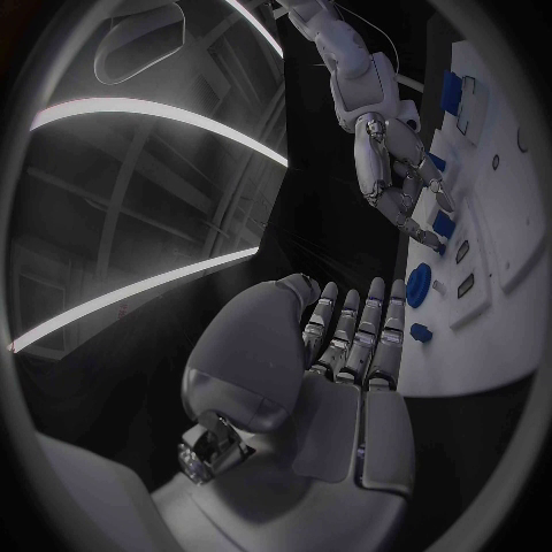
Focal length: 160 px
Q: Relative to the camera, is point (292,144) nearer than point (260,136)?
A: yep
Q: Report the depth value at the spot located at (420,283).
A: I'd estimate 0.15 metres.
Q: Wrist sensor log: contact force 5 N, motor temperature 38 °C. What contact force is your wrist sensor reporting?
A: 5 N
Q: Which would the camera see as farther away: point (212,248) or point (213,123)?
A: point (212,248)
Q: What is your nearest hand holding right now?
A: Nothing, it's empty.
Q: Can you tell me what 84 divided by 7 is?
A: 12
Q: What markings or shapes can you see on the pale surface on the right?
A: It has small dark-edged cutouts in it.
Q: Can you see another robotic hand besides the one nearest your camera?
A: Yes, there is another robotic hand reaching in from the top.
